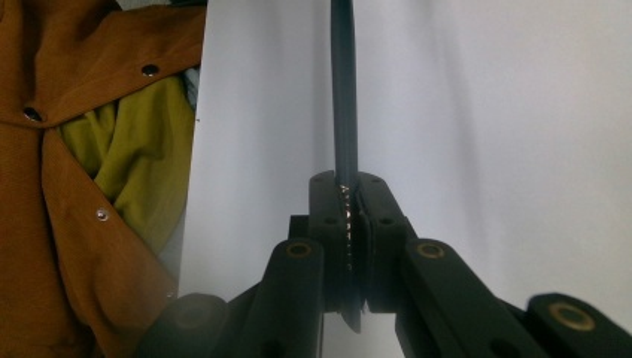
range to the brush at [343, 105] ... 9.6 centimeters
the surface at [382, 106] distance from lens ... 19.1 centimeters
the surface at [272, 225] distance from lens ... 19.4 centimeters
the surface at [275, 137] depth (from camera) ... 20.2 centimeters
